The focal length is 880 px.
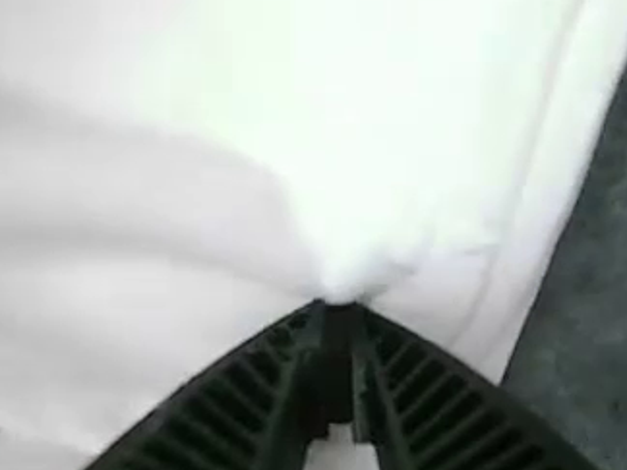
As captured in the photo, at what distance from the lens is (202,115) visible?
0.12 metres

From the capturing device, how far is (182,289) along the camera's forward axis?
12.7cm

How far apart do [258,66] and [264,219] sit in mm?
21

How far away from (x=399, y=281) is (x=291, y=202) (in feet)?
0.06

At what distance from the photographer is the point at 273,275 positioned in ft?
0.41

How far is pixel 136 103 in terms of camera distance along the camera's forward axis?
0.400 feet

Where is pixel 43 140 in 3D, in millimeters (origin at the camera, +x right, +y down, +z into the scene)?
(-37, -13, 125)

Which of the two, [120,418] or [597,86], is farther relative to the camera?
[120,418]

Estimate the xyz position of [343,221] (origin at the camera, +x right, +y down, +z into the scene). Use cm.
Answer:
(0.4, -0.2, 12.1)

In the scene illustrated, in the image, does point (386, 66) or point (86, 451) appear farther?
point (86, 451)

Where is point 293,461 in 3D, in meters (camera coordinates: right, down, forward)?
(-0.002, 0.028, 0.111)

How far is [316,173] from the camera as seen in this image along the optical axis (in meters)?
0.12

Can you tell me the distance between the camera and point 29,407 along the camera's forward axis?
140mm

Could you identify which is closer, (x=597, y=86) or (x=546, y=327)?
(x=597, y=86)

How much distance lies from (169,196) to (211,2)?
27 millimetres

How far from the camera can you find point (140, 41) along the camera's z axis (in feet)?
0.39

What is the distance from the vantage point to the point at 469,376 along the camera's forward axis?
0.11 meters

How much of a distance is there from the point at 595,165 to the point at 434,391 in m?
0.04

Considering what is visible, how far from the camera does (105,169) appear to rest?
12.4 cm

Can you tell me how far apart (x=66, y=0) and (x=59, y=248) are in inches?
1.36

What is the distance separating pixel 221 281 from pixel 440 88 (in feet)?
0.13
